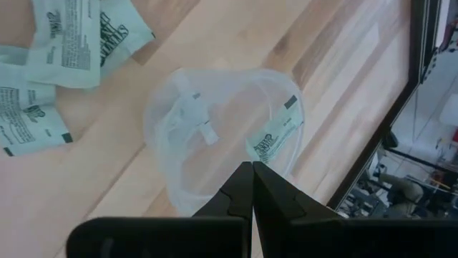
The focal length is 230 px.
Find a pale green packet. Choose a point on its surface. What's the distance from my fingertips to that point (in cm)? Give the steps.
Where the fingertips would meet: at (252, 169), depth: about 10.9 cm
Pale green packet: at (33, 131), depth: about 14.0 cm
Ahead = object depth - fingertip depth = 14.0 - 10.9 = 3.1 cm
Right of the fingertips: about -13.0 cm
Down from the fingertips: about -1.7 cm
Distance = sqrt(ahead^2 + right^2 + down^2) = sqrt(3.1^2 + (-13.0)^2 + (-1.7)^2) = 13.5 cm
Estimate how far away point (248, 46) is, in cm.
22.4
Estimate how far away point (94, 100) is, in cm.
15.9
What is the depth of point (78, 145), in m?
0.163
